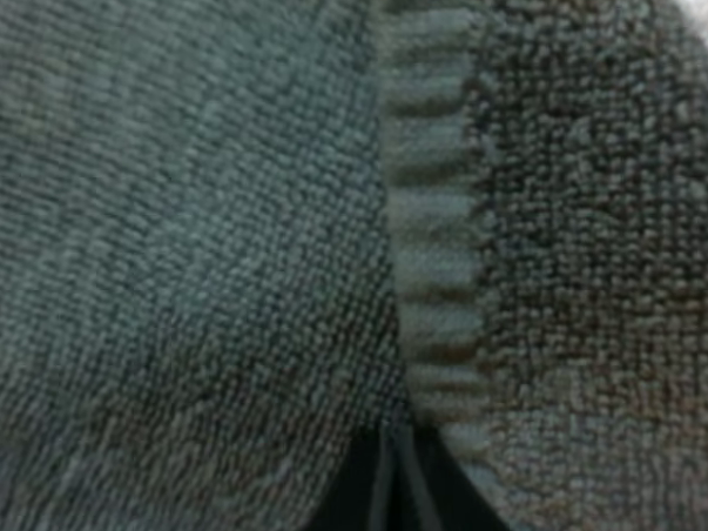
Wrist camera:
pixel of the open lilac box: no open lilac box visible
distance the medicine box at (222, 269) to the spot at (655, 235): no medicine box visible
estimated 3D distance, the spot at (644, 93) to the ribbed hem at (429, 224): 40 millimeters
